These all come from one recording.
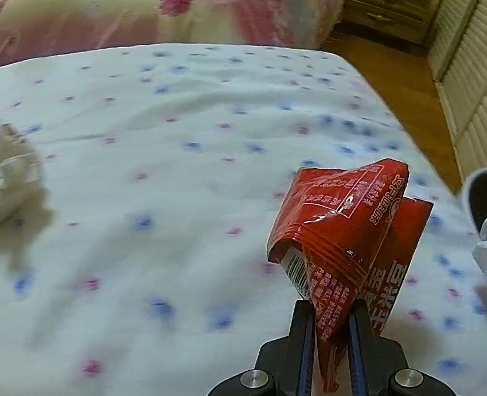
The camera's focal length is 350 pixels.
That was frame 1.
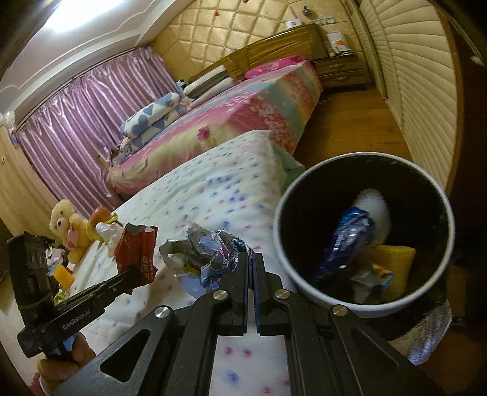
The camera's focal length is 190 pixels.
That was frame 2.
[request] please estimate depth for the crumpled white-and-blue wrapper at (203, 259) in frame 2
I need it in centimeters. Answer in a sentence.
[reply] The crumpled white-and-blue wrapper at (203, 259) in frame 2 lies at roughly 12.6 centimetres from the camera.
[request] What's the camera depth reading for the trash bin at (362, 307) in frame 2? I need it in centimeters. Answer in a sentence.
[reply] The depth of the trash bin at (362, 307) in frame 2 is 10.2 centimetres.
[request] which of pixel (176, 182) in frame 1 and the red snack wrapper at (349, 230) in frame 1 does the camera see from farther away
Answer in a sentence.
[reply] Given pixel (176, 182) in frame 1 and the red snack wrapper at (349, 230) in frame 1, the farther one from the lens is pixel (176, 182) in frame 1.
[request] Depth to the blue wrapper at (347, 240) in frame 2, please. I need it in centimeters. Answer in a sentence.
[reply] Relative to the camera, the blue wrapper at (347, 240) in frame 2 sits at a depth of 18.9 centimetres.
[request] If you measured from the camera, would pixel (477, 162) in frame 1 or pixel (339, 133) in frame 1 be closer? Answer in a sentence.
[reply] Of pixel (339, 133) in frame 1 and pixel (477, 162) in frame 1, the one nearer the lens is pixel (339, 133) in frame 1.
